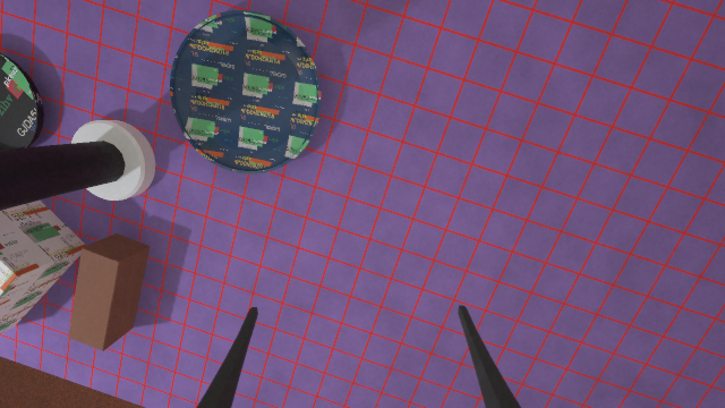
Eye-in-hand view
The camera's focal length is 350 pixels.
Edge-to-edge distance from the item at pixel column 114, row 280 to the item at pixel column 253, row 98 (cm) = 14.4
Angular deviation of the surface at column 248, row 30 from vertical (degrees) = 64
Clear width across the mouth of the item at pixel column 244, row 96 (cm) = 15.5
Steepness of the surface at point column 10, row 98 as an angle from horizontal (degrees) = 0
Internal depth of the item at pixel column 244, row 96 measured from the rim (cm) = 1.3
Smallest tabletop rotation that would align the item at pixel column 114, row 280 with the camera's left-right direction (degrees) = 70
